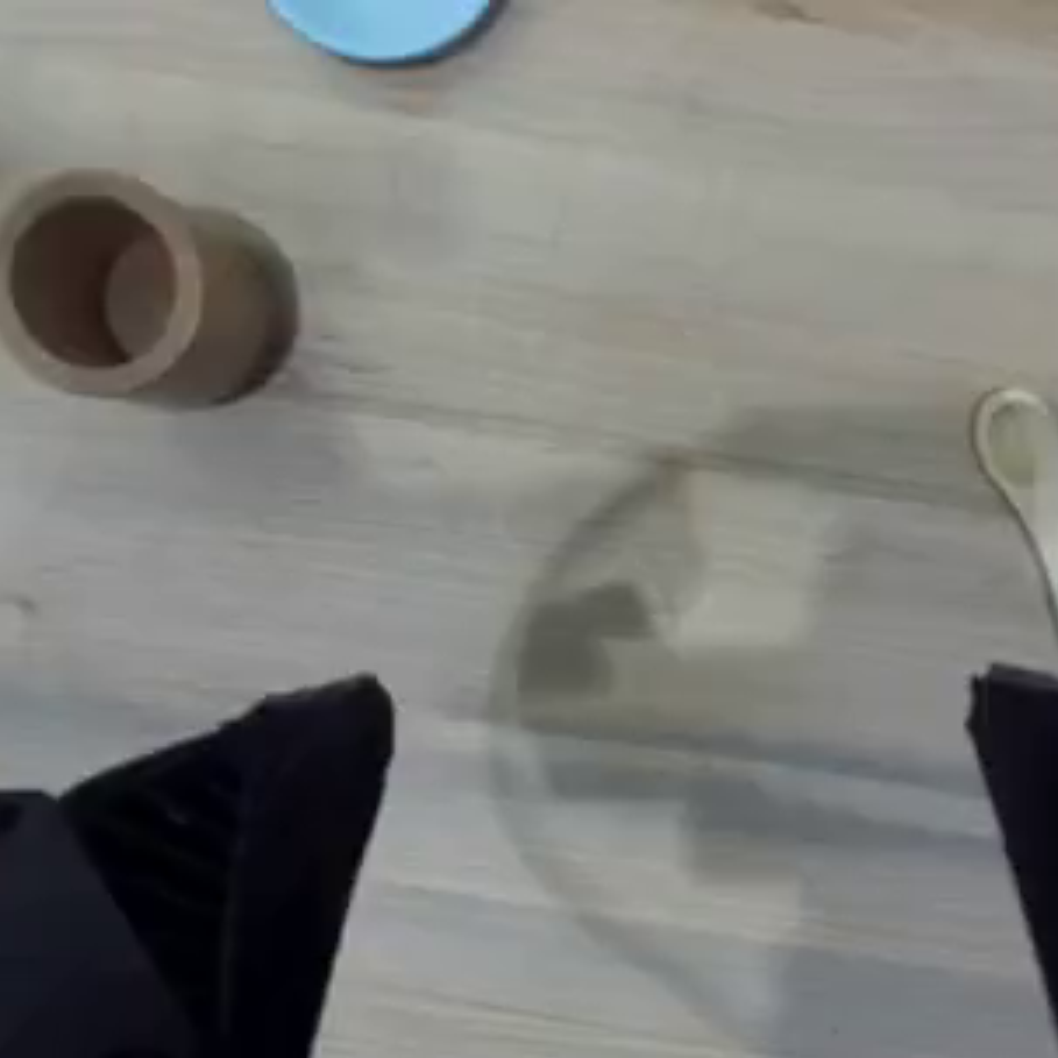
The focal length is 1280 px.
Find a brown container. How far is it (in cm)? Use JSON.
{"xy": [141, 284], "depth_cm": 39.3}
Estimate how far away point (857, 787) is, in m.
0.405
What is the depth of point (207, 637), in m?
0.400
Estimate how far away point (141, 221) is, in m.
0.364
